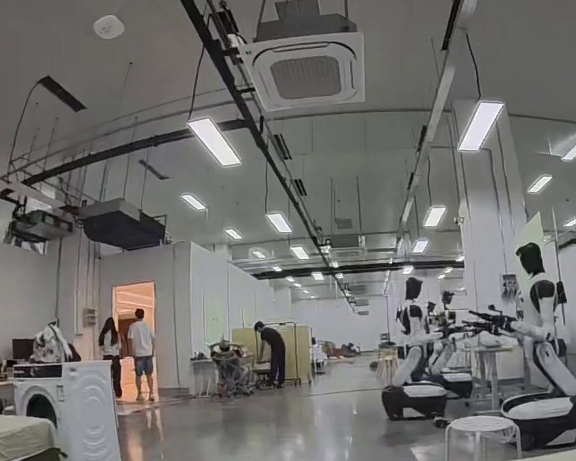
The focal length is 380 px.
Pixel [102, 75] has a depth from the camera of 572.2 cm.
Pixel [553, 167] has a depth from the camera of 738.8 cm.
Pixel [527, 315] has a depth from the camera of 239.6 cm.
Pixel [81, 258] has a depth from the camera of 745.5 cm.
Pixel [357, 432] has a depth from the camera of 329.6 cm.
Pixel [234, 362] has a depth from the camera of 669.9 cm.
